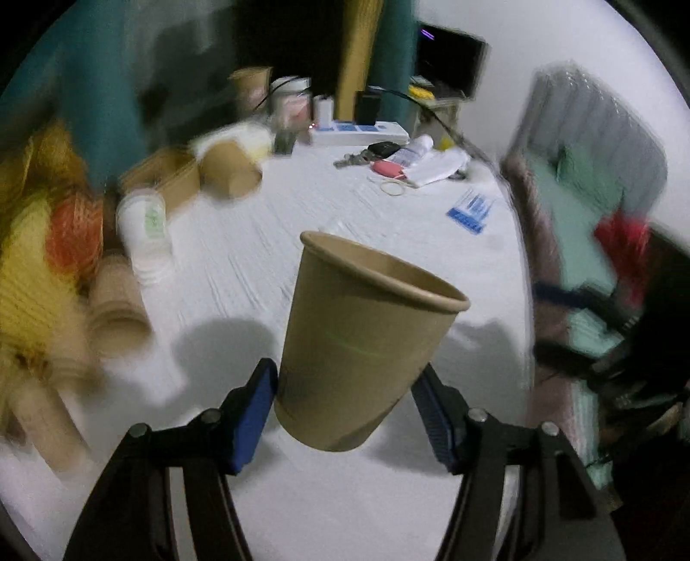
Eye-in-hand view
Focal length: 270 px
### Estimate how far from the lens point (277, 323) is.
about 238 mm

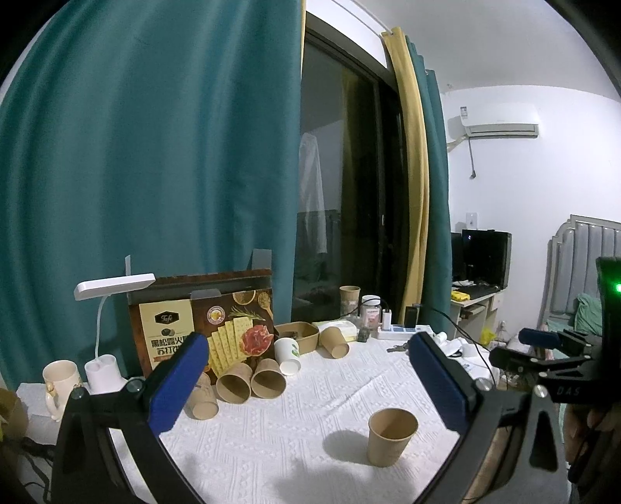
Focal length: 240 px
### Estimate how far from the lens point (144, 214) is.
about 447 mm

